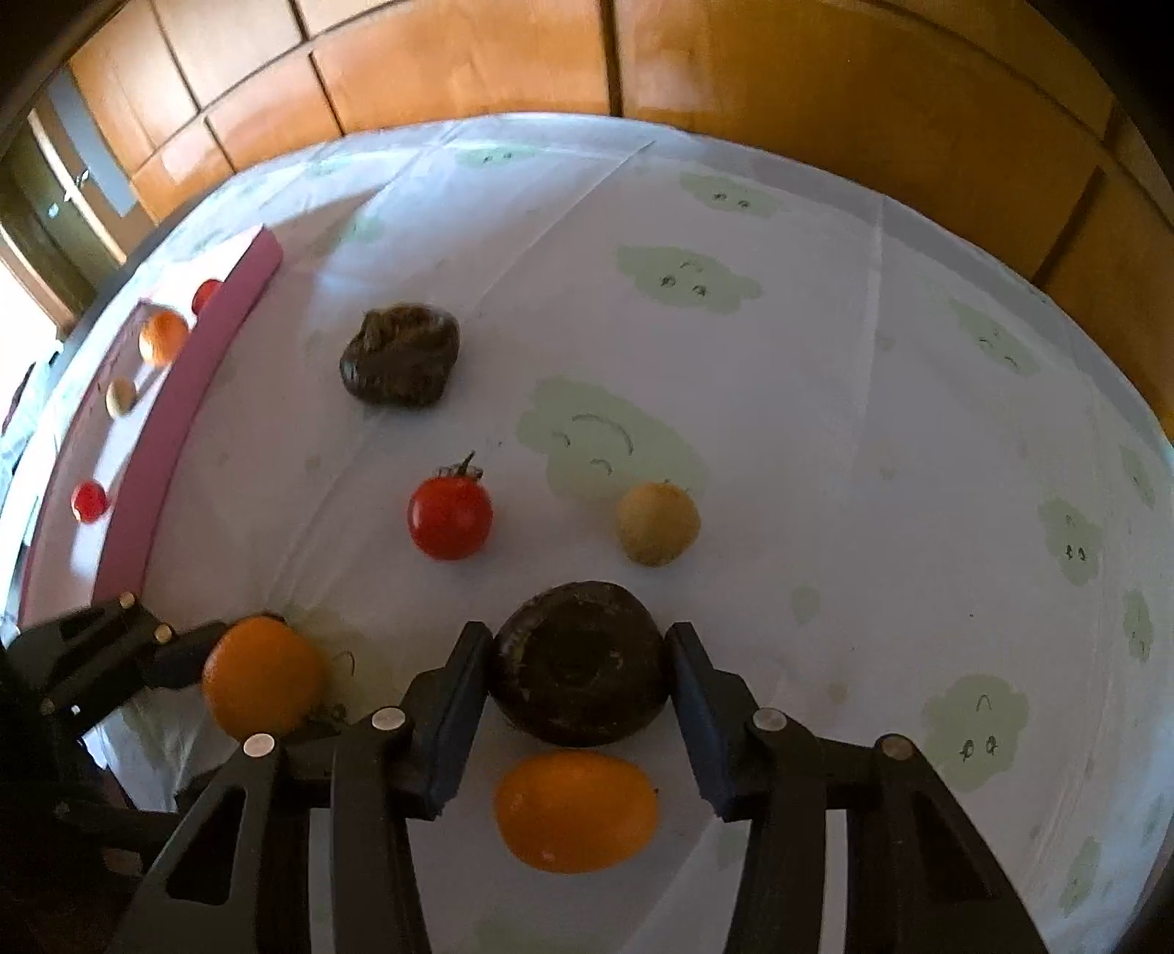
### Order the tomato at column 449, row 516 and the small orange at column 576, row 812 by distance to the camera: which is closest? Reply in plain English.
Weighing the tomato at column 449, row 516 against the small orange at column 576, row 812 for camera distance, the nearer is the small orange.

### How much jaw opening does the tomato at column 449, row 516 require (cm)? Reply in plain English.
A gripper closing on the tomato at column 449, row 516 needs an opening of about 2.6 cm.

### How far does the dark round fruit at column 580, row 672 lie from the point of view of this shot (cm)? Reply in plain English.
The dark round fruit at column 580, row 672 is at a depth of 10.1 cm.

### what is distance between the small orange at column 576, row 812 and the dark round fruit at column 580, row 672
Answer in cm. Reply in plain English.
The small orange at column 576, row 812 and the dark round fruit at column 580, row 672 sit about 3.3 cm from each other.

